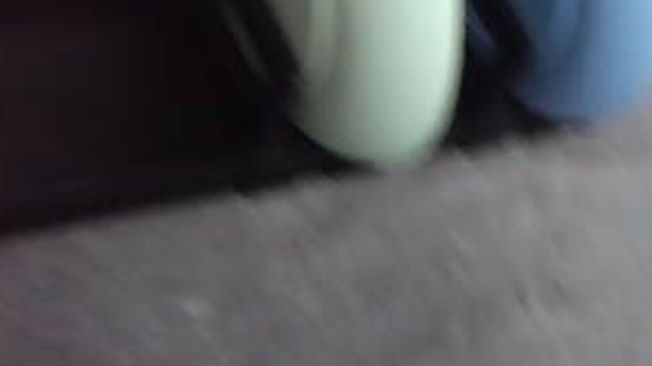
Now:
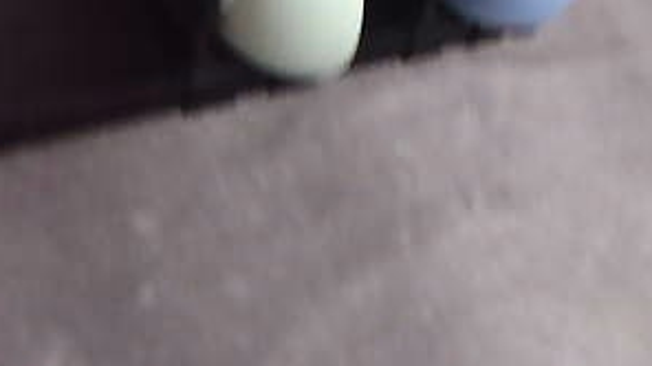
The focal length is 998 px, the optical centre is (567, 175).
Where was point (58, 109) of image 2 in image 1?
[119, 184]
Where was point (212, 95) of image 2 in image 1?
[272, 179]
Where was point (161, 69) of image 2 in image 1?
[225, 148]
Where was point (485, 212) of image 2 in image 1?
[541, 312]
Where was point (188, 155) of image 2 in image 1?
[244, 238]
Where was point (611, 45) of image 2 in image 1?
out of view
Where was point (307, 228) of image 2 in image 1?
[360, 320]
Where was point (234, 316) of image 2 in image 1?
out of view
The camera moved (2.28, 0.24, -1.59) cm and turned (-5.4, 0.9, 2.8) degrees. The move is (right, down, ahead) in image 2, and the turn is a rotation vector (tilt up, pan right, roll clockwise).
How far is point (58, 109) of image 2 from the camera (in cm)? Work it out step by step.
Same point in image 1: (119, 184)
Lens distortion: small
Corrected for the turn = (119, 184) rotated by (5.4, -0.9, -2.8) degrees = (98, 112)
Disparity in x = 98 - 58 = 40 px
Pixels from centre = 98 - 567 = -469 px
Depth = (focal length × move right - pixels from centre × move ahead) / disparity = (998 × 2.28 - (-469) × (-1.59)) / 40 = (2275.44 - 745.71) / 40 = 1529.73 / 40 = 38.2 cm
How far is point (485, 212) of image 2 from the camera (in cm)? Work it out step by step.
Same point in image 1: (541, 312)
Lens distortion: small
Corrected for the turn = (541, 312) rotated by (5.4, -0.9, -2.8) degrees = (530, 219)
Disparity in x = 530 - 485 = 45 px
Pixels from centre = 530 - 567 = -37 px
Depth = (focal length × move right - pixels from centre × move ahead) / disparity = (998 × 2.28 - (-37) × (-1.59)) / 45 = (2275.44 - 58.83) / 45 = 2216.61 / 45 = 49.3 cm
